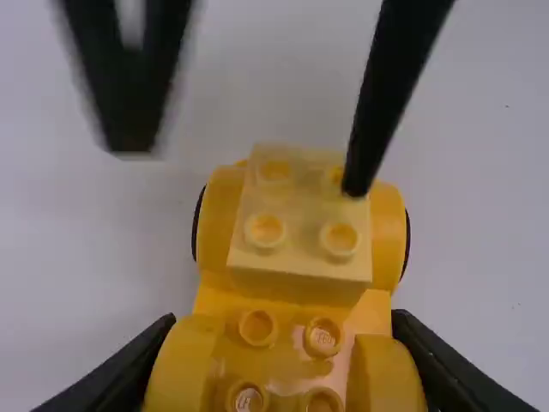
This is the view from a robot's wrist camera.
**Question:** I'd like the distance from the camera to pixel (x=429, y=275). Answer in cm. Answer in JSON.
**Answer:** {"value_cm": 11.3}

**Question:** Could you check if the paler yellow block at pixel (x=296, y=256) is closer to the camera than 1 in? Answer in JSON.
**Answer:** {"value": false}

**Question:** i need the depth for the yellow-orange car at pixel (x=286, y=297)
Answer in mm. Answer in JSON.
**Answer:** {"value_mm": 81}

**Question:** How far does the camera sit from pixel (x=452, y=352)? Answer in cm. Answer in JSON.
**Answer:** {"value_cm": 6.8}

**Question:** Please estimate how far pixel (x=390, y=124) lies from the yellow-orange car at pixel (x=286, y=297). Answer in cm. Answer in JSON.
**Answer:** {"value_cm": 4.7}

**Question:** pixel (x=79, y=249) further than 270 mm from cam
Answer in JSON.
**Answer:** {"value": false}

